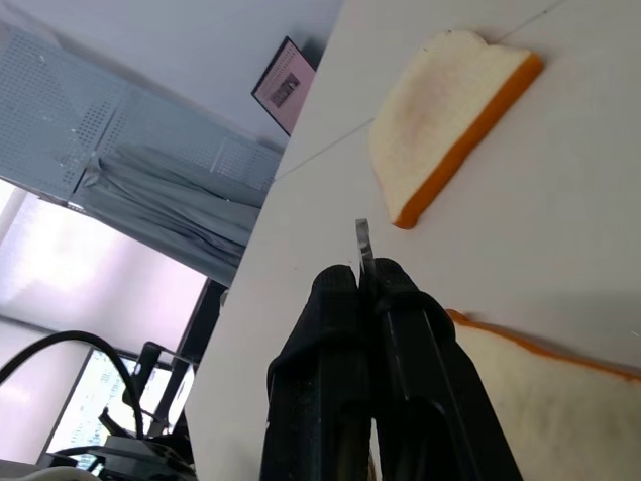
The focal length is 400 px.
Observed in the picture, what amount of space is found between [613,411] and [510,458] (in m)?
0.077

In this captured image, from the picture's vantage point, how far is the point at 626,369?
0.113 m

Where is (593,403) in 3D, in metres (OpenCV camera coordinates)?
(0.078, 0.046, 0.113)

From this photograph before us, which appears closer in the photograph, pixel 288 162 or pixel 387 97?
pixel 387 97

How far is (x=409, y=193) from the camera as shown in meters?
0.246

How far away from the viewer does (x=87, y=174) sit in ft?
4.379

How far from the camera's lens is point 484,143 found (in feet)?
0.709

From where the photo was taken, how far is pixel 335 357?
6.2 centimetres

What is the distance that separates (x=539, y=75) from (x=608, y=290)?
12.4 centimetres

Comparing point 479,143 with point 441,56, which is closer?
point 479,143

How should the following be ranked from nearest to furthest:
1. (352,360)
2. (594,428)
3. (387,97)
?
(352,360) → (594,428) → (387,97)

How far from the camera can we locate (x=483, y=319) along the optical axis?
165 millimetres

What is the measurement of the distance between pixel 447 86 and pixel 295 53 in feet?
2.674

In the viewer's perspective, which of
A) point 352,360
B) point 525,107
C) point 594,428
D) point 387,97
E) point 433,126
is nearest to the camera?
point 352,360

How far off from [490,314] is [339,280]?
10.6cm

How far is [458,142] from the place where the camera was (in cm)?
22.4

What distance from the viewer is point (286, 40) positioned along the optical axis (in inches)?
37.65

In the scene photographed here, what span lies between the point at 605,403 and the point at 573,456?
18 mm

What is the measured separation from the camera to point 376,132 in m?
0.338

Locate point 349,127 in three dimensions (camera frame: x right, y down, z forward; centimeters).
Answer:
(3.2, -12.3, 43.6)

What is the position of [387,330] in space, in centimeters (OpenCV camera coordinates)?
(1.1, 1.5, 6.7)

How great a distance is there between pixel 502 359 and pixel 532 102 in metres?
0.127
